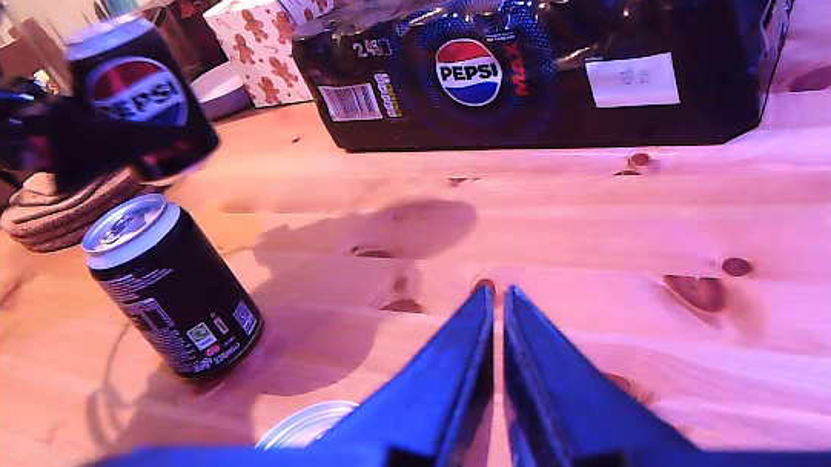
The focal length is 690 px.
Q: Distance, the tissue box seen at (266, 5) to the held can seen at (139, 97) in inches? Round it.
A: 12 inches
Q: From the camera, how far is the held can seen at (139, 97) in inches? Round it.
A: 19 inches
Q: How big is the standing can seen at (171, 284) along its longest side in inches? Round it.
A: 5 inches
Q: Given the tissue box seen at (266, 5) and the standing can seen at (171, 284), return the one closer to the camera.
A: the standing can
